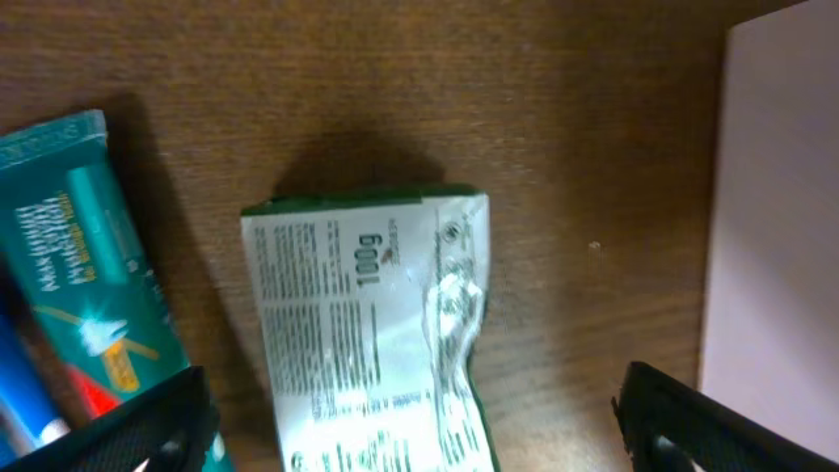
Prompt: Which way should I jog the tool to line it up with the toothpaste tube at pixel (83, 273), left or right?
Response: Should be left.

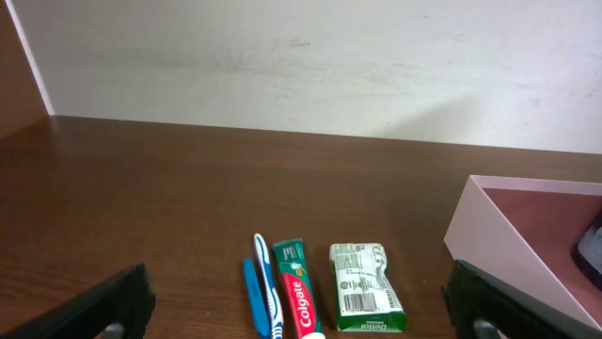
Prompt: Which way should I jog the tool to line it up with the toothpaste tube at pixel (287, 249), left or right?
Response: Should be left.

